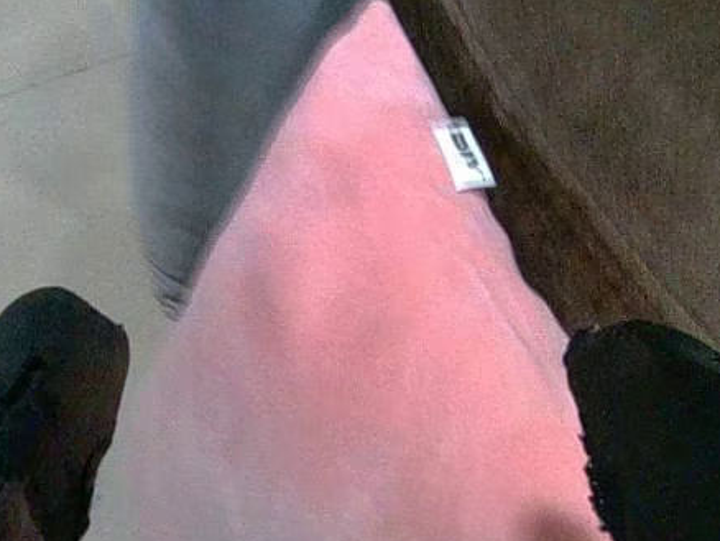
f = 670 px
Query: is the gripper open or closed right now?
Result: Open, jaws wide apart
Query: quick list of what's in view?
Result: Pink cushion with white tag, grey cushion, brown fabric surface, pale floor, black gripper fingers
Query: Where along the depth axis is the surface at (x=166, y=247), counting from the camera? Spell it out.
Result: Fifty-one centimetres
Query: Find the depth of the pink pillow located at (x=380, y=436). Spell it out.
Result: Nineteen centimetres
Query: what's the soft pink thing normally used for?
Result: It looks like a cushion, normally used for resting or leaning on comfortably.
